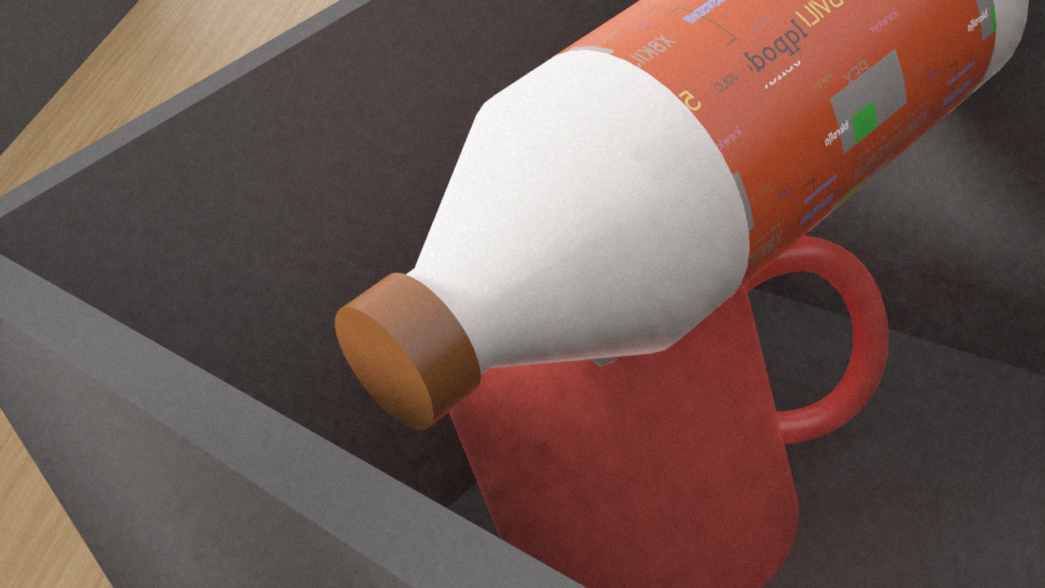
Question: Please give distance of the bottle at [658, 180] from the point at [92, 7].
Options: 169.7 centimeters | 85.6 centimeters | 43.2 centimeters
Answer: 85.6 centimeters

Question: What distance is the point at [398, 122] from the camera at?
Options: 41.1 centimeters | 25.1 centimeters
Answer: 41.1 centimeters

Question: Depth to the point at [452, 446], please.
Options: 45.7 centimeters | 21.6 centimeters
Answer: 45.7 centimeters

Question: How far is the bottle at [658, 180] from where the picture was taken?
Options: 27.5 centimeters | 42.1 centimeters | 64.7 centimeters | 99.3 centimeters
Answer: 27.5 centimeters

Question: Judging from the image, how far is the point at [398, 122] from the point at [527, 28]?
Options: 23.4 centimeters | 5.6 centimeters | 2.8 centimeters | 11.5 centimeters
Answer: 5.6 centimeters

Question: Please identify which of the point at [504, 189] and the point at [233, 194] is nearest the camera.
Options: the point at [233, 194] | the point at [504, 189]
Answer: the point at [504, 189]

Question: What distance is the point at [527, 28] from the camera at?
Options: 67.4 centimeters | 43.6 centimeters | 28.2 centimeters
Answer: 43.6 centimeters

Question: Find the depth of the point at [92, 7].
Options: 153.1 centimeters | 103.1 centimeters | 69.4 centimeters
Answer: 103.1 centimeters

